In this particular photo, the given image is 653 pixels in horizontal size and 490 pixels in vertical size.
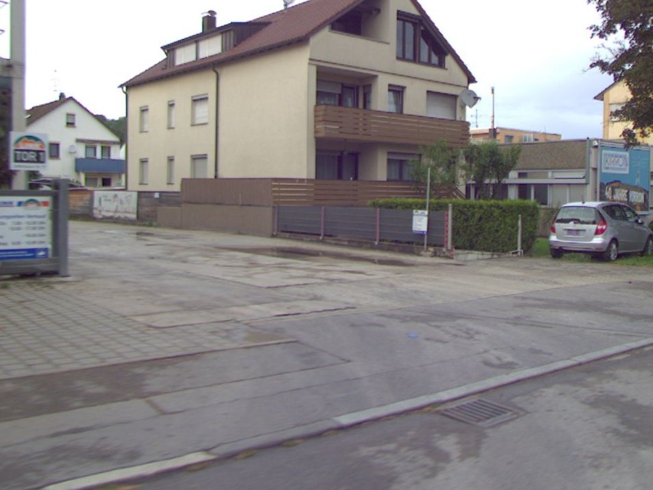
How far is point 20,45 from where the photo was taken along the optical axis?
502 inches

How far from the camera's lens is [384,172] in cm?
2715

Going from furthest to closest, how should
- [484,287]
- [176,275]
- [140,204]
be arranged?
[140,204], [176,275], [484,287]

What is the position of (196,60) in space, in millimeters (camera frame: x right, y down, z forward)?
(-5966, -8123, 30834)

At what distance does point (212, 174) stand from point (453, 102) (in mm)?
11133

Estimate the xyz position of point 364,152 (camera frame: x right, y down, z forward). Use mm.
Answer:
(1542, -3621, 27626)

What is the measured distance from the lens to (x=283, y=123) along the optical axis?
84.6 ft

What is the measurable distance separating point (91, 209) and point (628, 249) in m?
27.7

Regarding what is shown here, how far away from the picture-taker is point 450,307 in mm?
9456

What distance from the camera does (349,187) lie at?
25.0 m

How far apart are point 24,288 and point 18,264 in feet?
3.30

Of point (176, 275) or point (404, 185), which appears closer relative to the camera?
point (176, 275)

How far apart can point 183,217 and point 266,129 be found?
5111 mm

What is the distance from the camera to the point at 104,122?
57.5 metres

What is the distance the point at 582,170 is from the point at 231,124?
16453 mm

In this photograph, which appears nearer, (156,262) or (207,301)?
(207,301)

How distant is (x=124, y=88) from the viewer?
36926 mm

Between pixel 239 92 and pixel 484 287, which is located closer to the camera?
pixel 484 287

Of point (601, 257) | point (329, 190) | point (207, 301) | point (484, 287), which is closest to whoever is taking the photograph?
point (207, 301)

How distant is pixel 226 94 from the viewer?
28929mm

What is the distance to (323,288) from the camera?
11.3 metres

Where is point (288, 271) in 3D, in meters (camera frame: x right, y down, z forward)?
(-0.75, 0.49, 13.70)

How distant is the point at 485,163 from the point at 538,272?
12.3m
